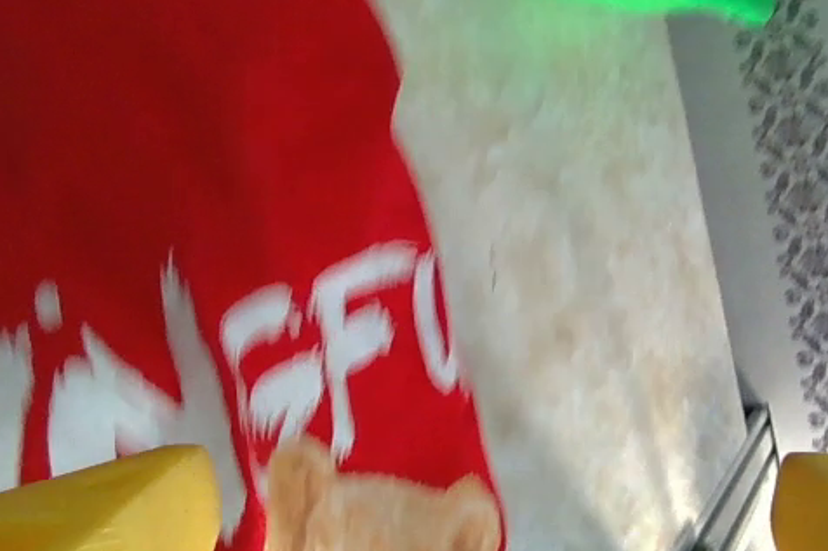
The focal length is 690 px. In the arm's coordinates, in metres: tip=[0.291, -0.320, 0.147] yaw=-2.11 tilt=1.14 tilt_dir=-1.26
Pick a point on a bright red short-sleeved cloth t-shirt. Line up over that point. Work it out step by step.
Bright red short-sleeved cloth t-shirt: pixel (185, 317)
Where the gripper would land: (52, 463)
Error right in the image ≈ 0.009 m
Error up in the image ≈ 0.033 m
Image right, in the arm's axes = (cos(yaw), sin(yaw)) = (cos(-2.11), sin(-2.11)) = (-0.513, -0.858)
Image up, in the arm's axes = (-sin(yaw), cos(yaw)) = (0.858, -0.513)
Move = error right * image right + error up * image up = 0.009 * (-0.513, -0.858) + 0.033 * (0.858, -0.513) = (0.024, -0.025) m
Target = tip + move = (0.291, -0.320) + (0.024, -0.025) = (0.315, -0.345) m
Distance to move = sqrt(0.024^2 + (-0.025)^2) = 0.035 m
Lined up before the move (within 0.02 m)? 0.035 >= 0.02, so no
